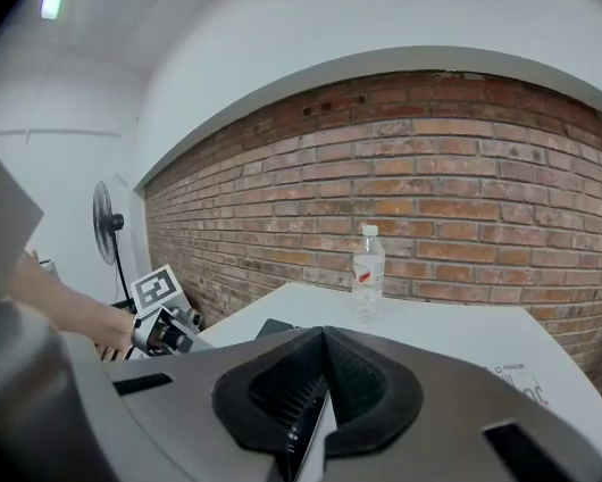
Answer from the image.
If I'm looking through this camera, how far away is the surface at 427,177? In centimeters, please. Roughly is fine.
roughly 38 centimeters
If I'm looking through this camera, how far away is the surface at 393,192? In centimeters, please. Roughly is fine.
roughly 43 centimeters
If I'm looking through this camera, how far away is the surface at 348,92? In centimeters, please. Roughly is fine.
roughly 45 centimeters
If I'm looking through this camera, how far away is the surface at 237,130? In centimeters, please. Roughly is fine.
roughly 73 centimeters
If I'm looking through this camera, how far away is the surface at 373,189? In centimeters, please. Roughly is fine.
roughly 46 centimeters
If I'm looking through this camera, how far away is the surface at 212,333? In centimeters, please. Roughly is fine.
roughly 36 centimeters
